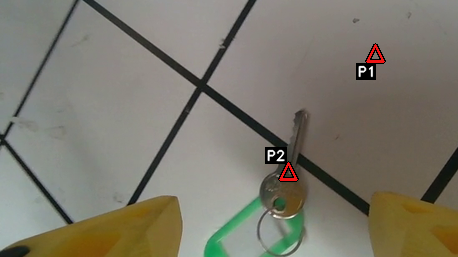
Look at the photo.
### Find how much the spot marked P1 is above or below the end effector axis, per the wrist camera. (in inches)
Estimate: 1.2 inches up.

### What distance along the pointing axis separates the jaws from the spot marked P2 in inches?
Roughly 1.3 inches.

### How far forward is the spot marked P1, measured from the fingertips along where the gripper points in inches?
Around 1.9 inches forward.

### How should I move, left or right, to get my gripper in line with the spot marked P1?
The spot marked P1? right.

